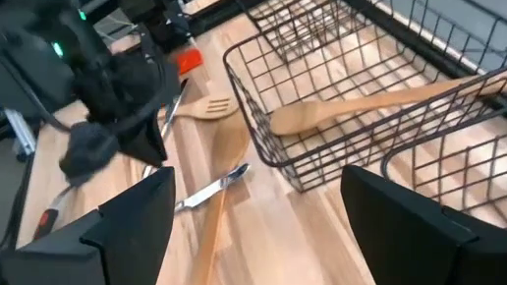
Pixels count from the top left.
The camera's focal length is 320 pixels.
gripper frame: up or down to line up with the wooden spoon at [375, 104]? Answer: down
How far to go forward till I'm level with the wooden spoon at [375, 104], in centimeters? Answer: ~28.4 centimeters
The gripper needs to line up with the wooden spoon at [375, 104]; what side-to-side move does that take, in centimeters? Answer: 16.7 centimeters right
